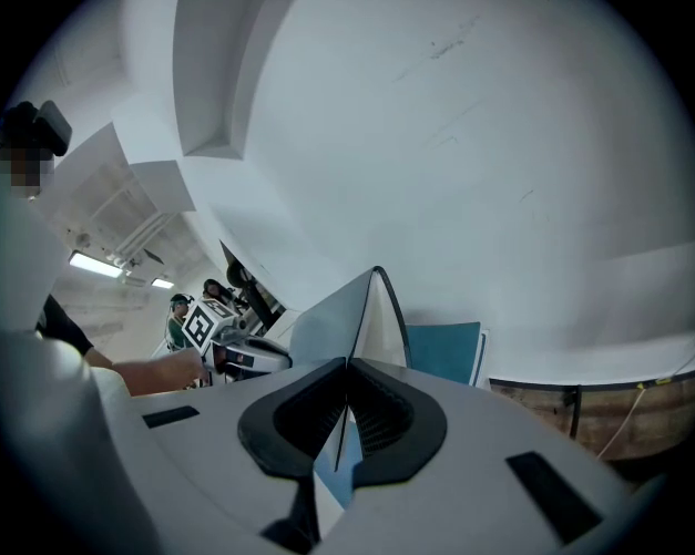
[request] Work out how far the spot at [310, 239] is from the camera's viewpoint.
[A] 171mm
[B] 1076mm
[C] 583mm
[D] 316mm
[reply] C
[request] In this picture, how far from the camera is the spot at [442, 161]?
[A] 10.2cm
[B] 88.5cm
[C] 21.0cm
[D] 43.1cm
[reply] C
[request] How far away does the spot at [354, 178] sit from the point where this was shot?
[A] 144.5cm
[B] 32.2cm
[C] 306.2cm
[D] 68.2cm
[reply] B
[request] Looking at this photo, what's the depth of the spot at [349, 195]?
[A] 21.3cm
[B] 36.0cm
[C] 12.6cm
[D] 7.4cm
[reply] B
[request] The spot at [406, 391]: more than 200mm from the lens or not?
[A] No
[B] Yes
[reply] A
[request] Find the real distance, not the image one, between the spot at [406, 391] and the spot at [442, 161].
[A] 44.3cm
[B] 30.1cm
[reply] B
